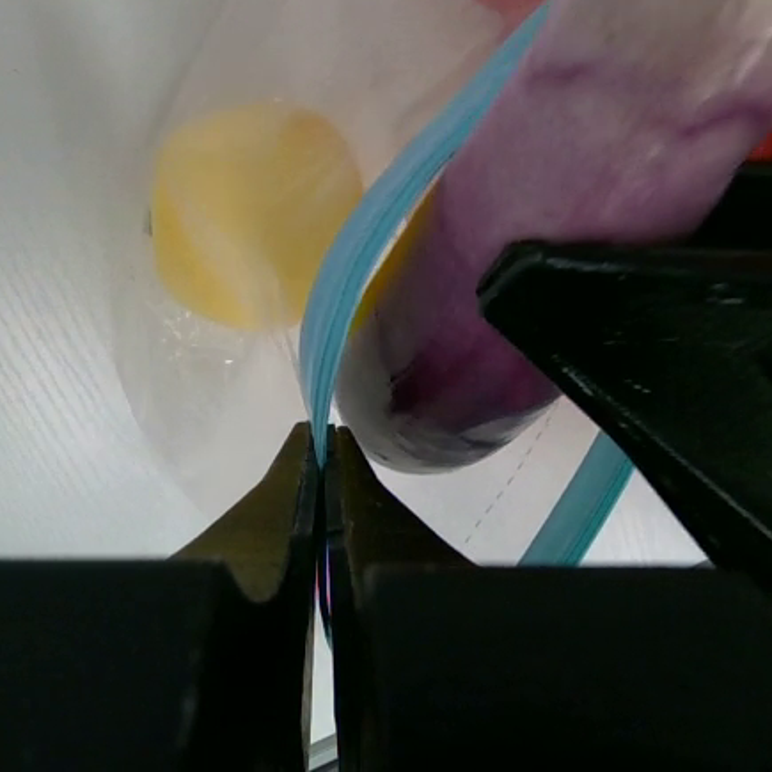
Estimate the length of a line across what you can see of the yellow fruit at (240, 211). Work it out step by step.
True span: about 9.3 cm
Edge pixels: (192, 310), (292, 108)
Apparent span = sqrt((292 - 192)^2 + (310 - 108)^2) = 225 px
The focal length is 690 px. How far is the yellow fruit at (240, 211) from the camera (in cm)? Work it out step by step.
Distance = focal length * true span / apparent span = 690 * 9.3 / 225 = 28.5 cm
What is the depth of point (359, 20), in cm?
28.0
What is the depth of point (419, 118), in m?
0.295
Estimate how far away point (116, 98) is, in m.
0.268
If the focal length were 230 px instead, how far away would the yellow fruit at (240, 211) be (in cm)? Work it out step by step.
Distance = focal length * true span / apparent span = 230 * 9.3 / 225 = 9.5 cm
